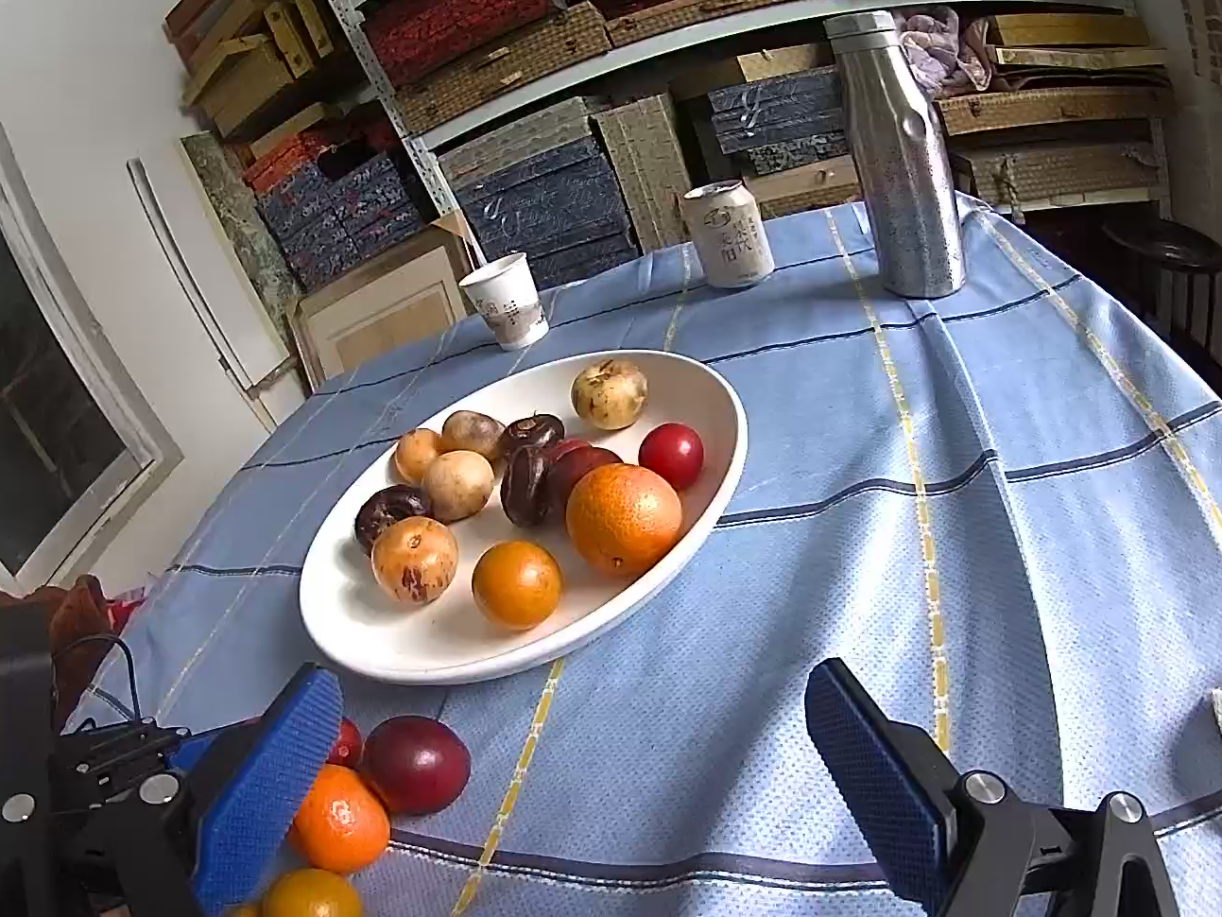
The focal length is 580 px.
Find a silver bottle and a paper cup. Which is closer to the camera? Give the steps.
Silver bottle: pixel (889, 116), depth: about 27.8 cm
Paper cup: pixel (501, 286), depth: about 52.8 cm
Comparison: 27.8 < 52.8
Closer to the camera: silver bottle
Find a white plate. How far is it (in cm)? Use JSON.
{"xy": [432, 645], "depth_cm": 26.3}
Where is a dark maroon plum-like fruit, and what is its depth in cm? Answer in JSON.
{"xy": [417, 765], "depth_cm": 18.6}
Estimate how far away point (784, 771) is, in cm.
15.9
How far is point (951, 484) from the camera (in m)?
0.217
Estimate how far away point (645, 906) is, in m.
0.144
